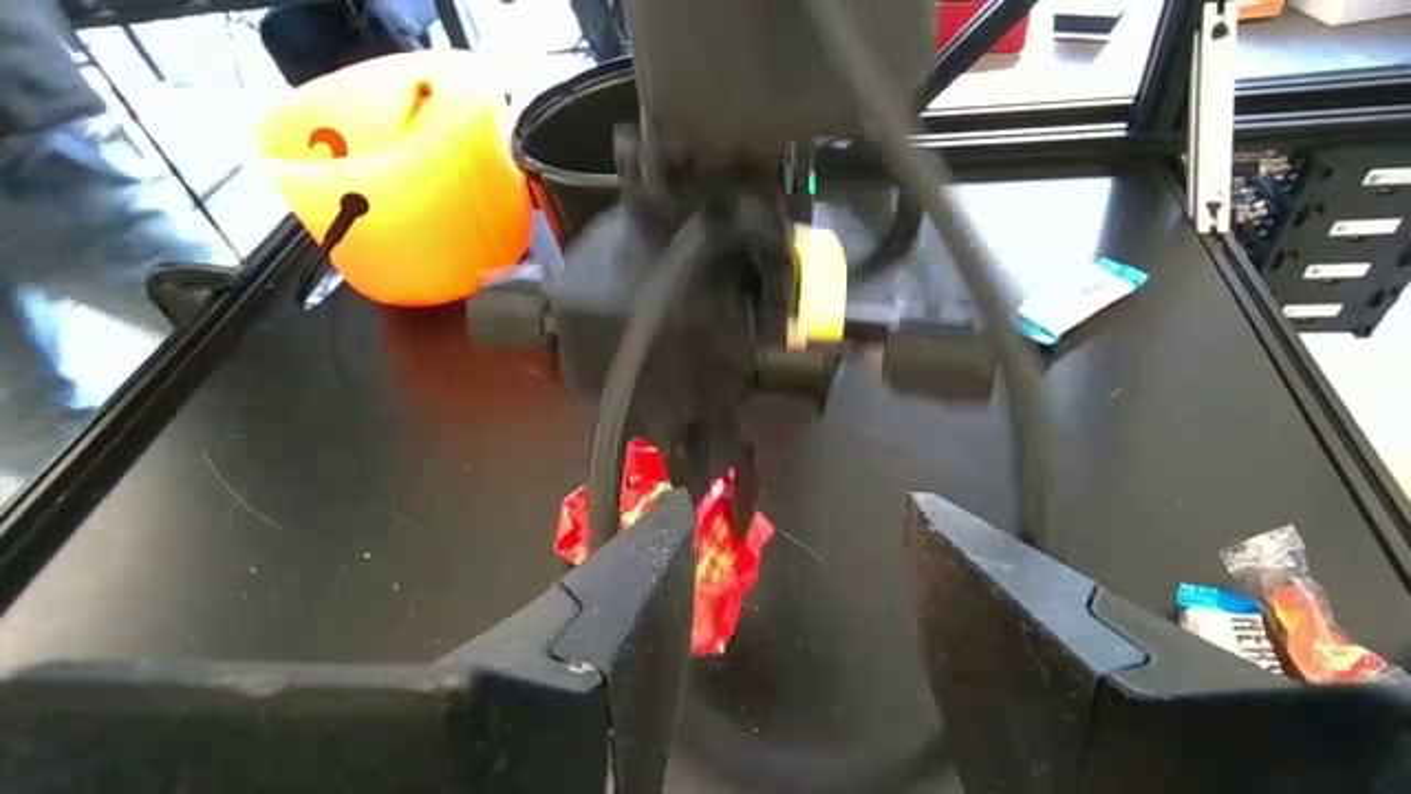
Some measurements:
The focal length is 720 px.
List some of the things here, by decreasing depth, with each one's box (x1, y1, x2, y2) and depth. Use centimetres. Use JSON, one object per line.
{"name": "black bucket", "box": [511, 57, 639, 249], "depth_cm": 45.8}
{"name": "orange pumpkin bucket", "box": [256, 51, 531, 307], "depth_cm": 44.1}
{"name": "red candy wrapper", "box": [1221, 525, 1411, 686], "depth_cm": 29.5}
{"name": "blue white snack packet", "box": [1175, 582, 1285, 677], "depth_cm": 29.3}

